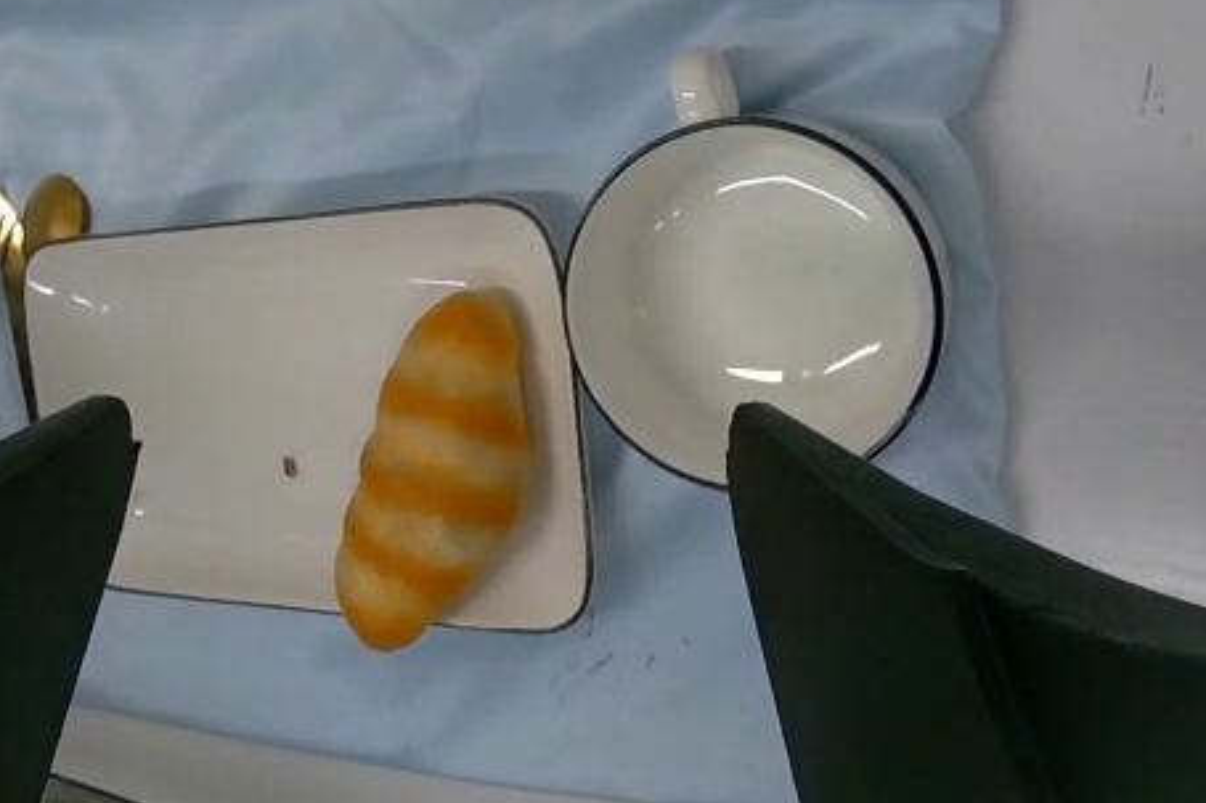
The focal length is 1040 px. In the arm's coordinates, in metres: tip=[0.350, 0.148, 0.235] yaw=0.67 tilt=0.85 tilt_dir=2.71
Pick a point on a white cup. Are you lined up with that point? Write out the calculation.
White cup: pixel (756, 258)
Going straight down, the gripper lands at: (743, 272)
Offset right in the picture ≈ 0.004 m
Offset up in the picture ≈ 0.005 m
Picture right, in the arm's axes = (cos(yaw), sin(yaw)) = (cos(0.67), sin(0.67)) = (0.784, 0.621)
Picture up, in the arm's axes = (-sin(yaw), cos(yaw)) = (-0.621, 0.784)
Move = offset right × picture right + offset up × picture up = 0.004 × (0.784, 0.621) + 0.005 × (-0.621, 0.784) = (0.000, 0.006) m
Target = tip + move = (0.350, 0.148) + (0.000, 0.006) = (0.350, 0.154) m
Distance to move = √(0.000² + 0.006²) = 0.006 m
Lined up (within 0.02 m)? 0.006 < 0.02, so yes
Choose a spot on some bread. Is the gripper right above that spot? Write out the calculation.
Bread: pixel (446, 457)
Going straight down, the gripper lands at: (743, 272)
Offset right in the picture ≈ -0.087 m
Offset up in the picture ≈ -0.063 m
Picture right, in the arm's axes = (cos(yaw), sin(yaw)) = (cos(0.67), sin(0.67)) = (0.784, 0.621)
Picture up, in the arm's axes = (-sin(yaw), cos(yaw)) = (-0.621, 0.784)
Move = offset right × picture right + offset up × picture up = -0.087 × (0.784, 0.621) + (-0.063) × (-0.621, 0.784) = (-0.029, -0.103) m
Target = tip + move = (0.350, 0.148) + (-0.029, -0.103) = (0.321, 0.045) m
Distance to move = √((-0.029)² + (-0.103)²) = 0.107 m
Lined up (within 0.02 m)? 0.107 ≥ 0.02, so no
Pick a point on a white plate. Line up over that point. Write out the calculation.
White plate: pixel (245, 337)
Going straight down, the gripper lands at: (743, 272)
Offset right in the picture ≈ -0.194 m
Offset up in the picture ≈ -0.037 m
Picture right, in the arm's axes = (cos(yaw), sin(yaw)) = (cos(0.67), sin(0.67)) = (0.784, 0.621)
Picture up, in the arm's axes = (-sin(yaw), cos(yaw)) = (-0.621, 0.784)
Move = offset right × picture right + offset up × picture up = -0.194 × (0.784, 0.621) + (-0.037) × (-0.621, 0.784) = (-0.129, -0.149) m
Target = tip + move = (0.350, 0.148) + (-0.129, -0.149) = (0.221, -0.001) m
Distance to move = √((-0.129)² + (-0.149)²) = 0.197 m
Lined up before moving (within 0.02 m)? 0.197 ≥ 0.02, so no
